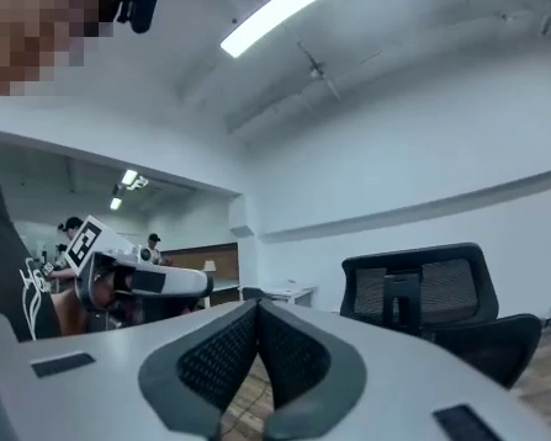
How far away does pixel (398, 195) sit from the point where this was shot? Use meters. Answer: 1.653 m
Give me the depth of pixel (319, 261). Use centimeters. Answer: 224.1 cm
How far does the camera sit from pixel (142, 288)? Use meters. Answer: 0.159 m
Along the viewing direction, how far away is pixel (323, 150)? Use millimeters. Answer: 2167 mm
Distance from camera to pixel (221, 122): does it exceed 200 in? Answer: no
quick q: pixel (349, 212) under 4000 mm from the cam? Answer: yes
